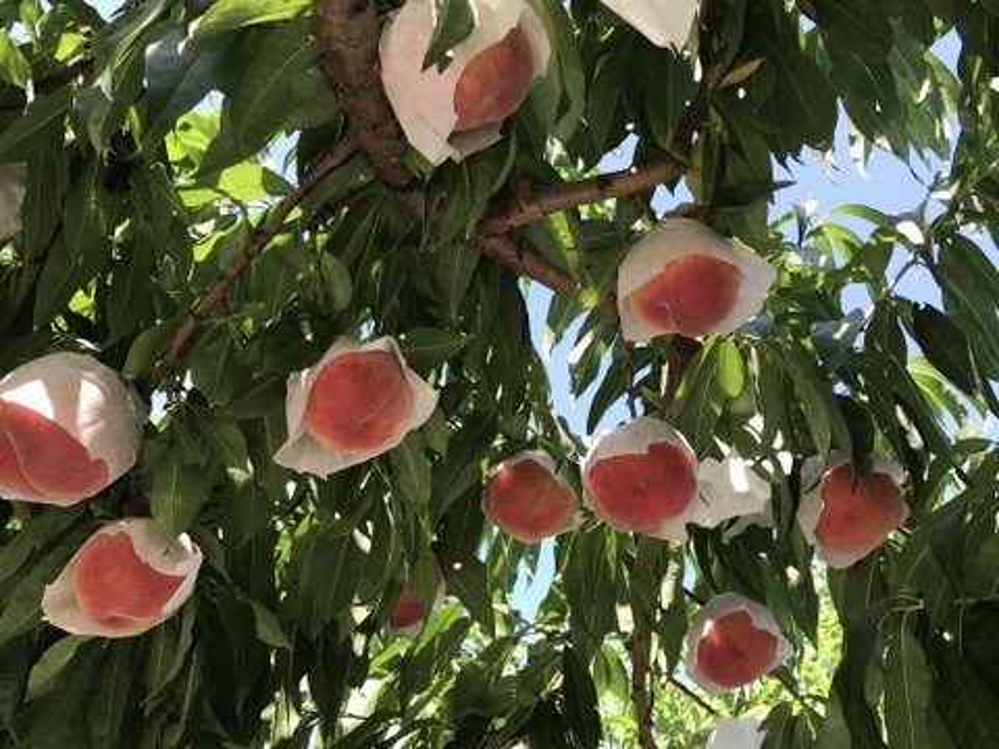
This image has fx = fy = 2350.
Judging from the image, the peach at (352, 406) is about 0.11 metres long.
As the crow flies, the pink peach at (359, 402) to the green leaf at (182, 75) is 0.25 metres.
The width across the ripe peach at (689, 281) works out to 0.08 metres.
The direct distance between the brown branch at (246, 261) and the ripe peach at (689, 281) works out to 0.31 metres.
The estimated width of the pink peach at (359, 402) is 0.07 metres.
